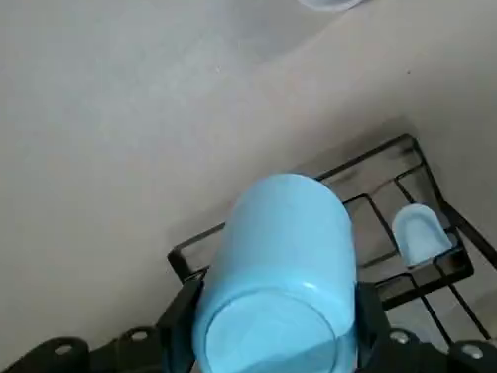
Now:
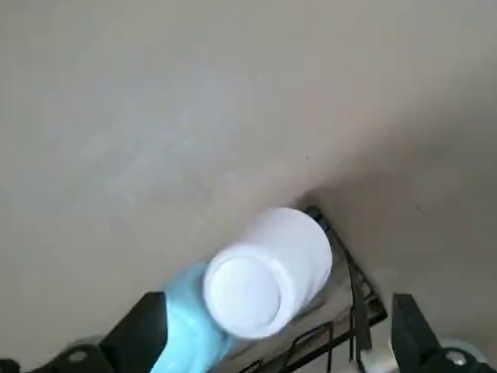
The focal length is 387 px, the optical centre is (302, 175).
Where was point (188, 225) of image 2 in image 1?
[245, 141]
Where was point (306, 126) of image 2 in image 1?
[415, 33]
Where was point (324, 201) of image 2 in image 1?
[420, 133]
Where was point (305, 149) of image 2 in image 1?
[408, 63]
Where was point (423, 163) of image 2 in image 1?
out of view
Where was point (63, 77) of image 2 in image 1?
out of view
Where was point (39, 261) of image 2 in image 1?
[48, 163]
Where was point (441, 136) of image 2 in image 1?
out of view
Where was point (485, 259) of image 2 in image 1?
out of view
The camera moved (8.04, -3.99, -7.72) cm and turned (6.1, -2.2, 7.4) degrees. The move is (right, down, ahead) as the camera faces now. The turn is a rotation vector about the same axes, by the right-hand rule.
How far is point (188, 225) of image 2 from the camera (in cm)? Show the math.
Match in image 1: (245, 141)
Lens distortion: small
Without the rotation = (245, 141) rotated by (-6.1, 2.2, -7.4) degrees = (259, 189)
Shift in x = 259 - 188 = 71 px
Pixels from centre = 259 - 302 = -43 px
Depth = (focal length * move right - pixels from centre * move ahead) / shift = (387 * 8.04 - (-43) * (-7.72)) / 71 = (3111.48 - 331.96) / 71 = 2779.52 / 71 = 39.1 cm
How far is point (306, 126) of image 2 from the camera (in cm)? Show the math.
Match in image 1: (415, 33)
Lens distortion: small
Without the rotation = (415, 33) rotated by (-6.1, 2.2, -7.4) degrees = (411, 63)
Shift in x = 411 - 306 = 105 px
Pixels from centre = 411 - 302 = 109 px
Depth = (focal length * move right - pixels from centre * move ahead) / shift = (387 * 8.04 - 109 * (-7.72)) / 105 = (3111.48 - (-841.48)) / 105 = 3952.96 / 105 = 37.6 cm
